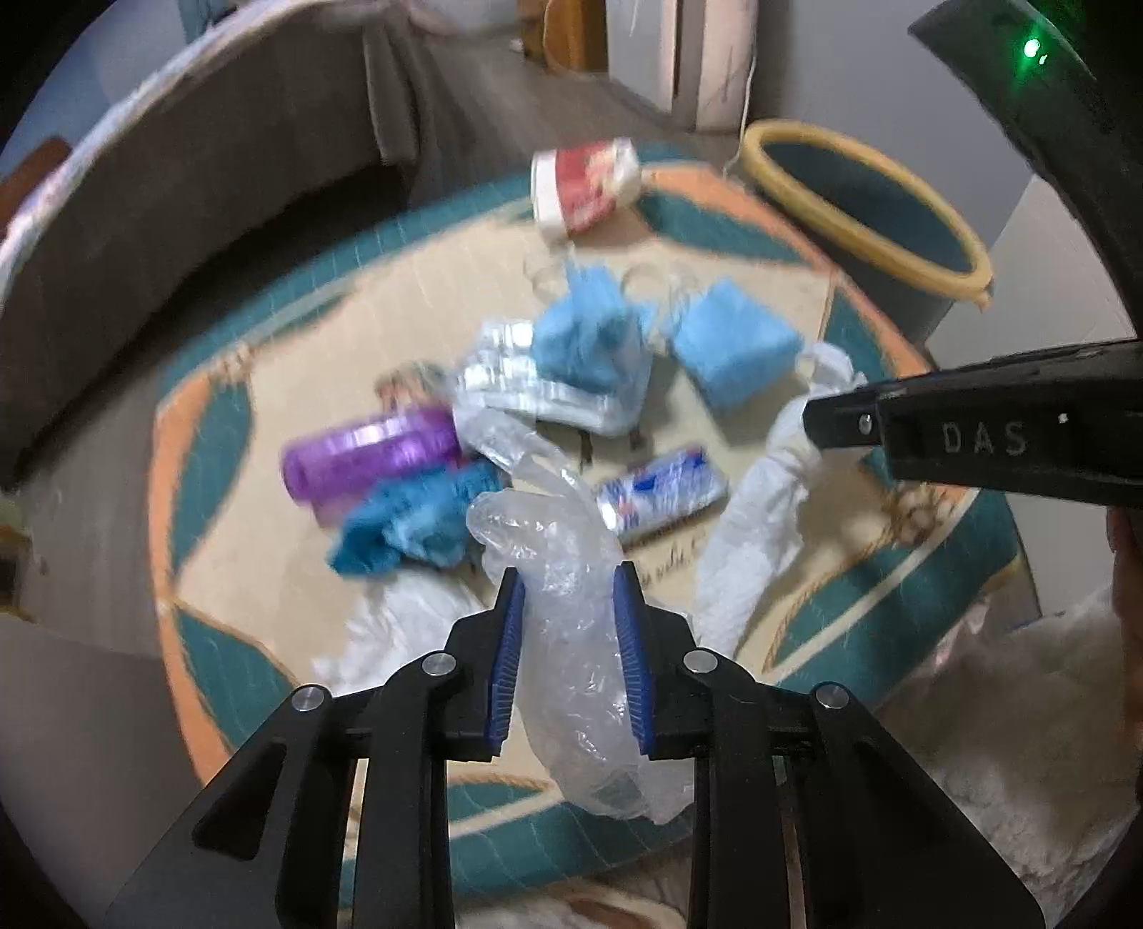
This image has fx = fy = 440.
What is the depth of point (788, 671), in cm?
15.3
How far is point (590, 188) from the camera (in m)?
0.251
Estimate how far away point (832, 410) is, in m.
0.128
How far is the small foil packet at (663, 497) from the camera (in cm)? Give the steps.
Actual size ≈ 2.8 cm
Opposite edges: (648, 462), (675, 522)
Size in the image = √((675 - 648)² + (522 - 462)²) = 66 px
Depth = focal length × actual size / size in the image = 440 × 2.8 / 66 = 18.7 cm
